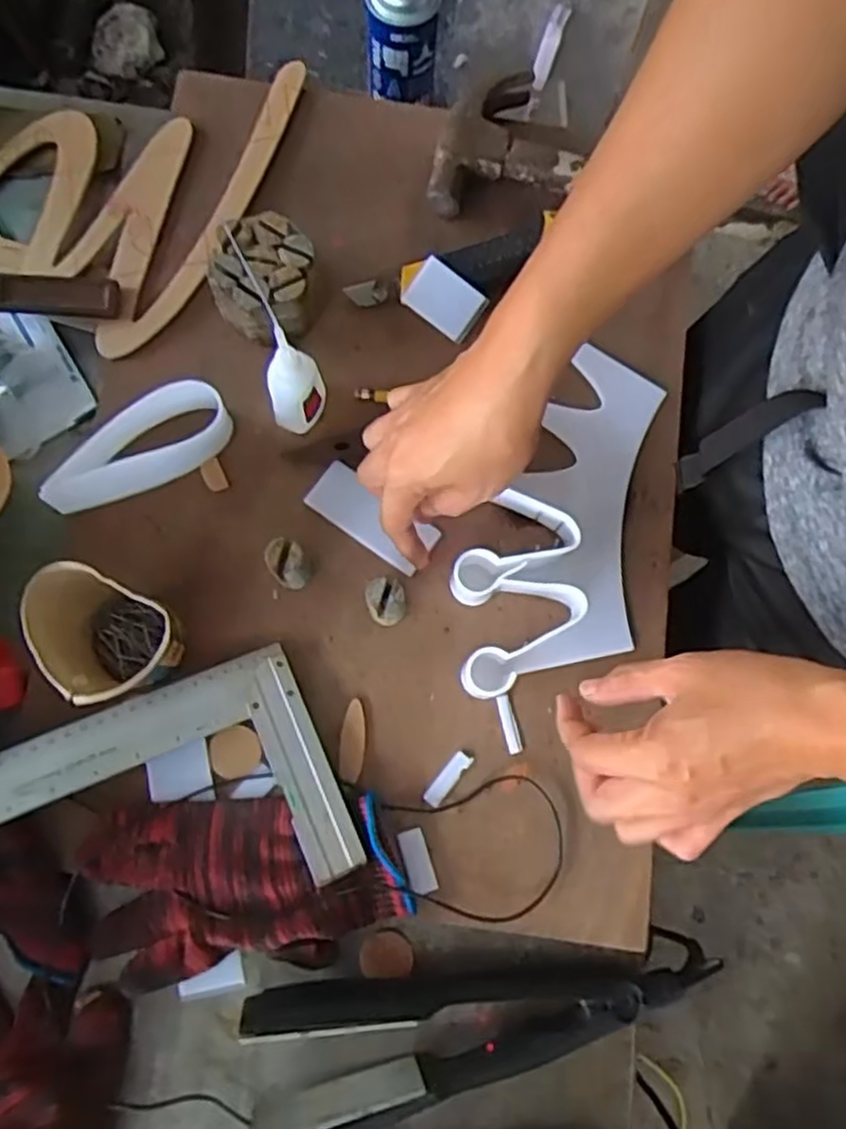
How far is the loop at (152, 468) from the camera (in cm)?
51.2
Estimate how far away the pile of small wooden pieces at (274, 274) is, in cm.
53.2
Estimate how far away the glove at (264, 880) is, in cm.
46.4
